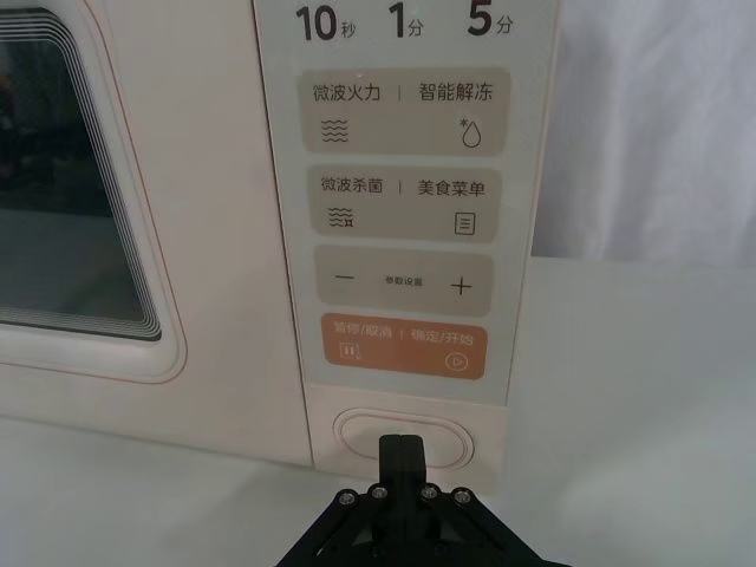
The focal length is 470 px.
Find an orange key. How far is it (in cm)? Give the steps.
Location: (404, 345)
Edge pixels: (323, 338), (485, 353)
Span in the image = sqrt((485 - 323)**2 + (353 - 338)**2) = 163 px
Real span ~ 5.8 cm
Distance from the camera = focal length * real span / span in the image = 470 * 5.8 / 163 = 16.7 cm
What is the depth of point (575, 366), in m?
0.29
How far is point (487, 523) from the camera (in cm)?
12.6
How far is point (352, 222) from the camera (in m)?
0.15
